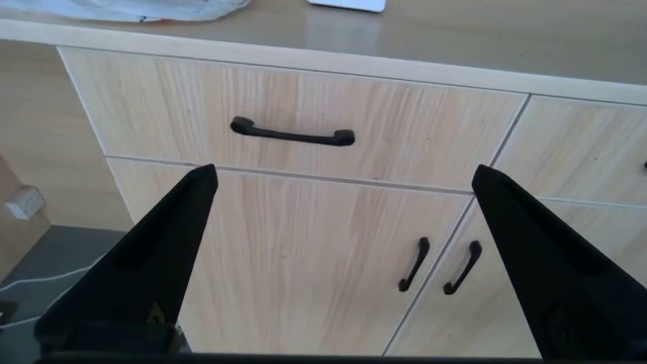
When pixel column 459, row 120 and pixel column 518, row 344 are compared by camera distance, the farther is pixel column 518, row 344.
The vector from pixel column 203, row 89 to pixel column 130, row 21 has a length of 0.084 metres.
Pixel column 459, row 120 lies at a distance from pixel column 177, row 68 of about 0.289 metres.
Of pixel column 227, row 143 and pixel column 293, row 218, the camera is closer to pixel column 227, row 143.
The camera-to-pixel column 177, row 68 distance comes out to 0.326 metres.
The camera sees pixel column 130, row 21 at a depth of 0.309 metres.
